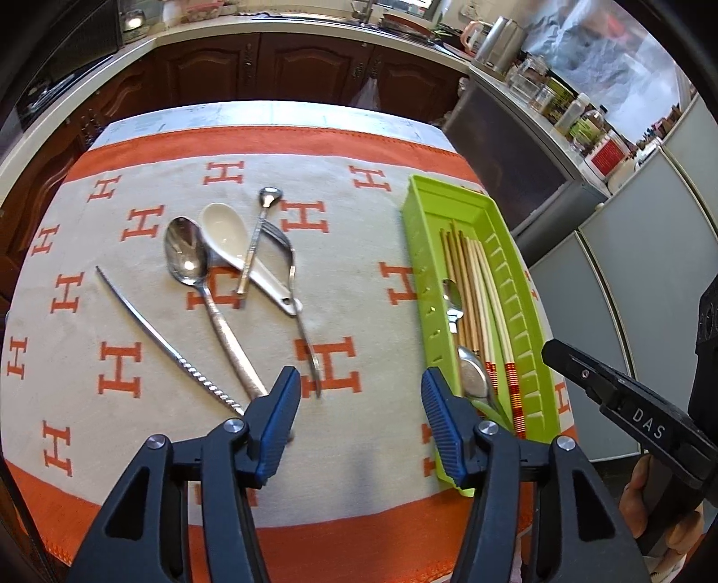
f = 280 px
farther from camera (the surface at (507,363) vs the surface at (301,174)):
The surface at (301,174)
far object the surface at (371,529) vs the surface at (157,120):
The surface at (157,120)
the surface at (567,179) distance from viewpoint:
0.476 m
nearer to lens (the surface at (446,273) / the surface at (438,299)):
The surface at (438,299)
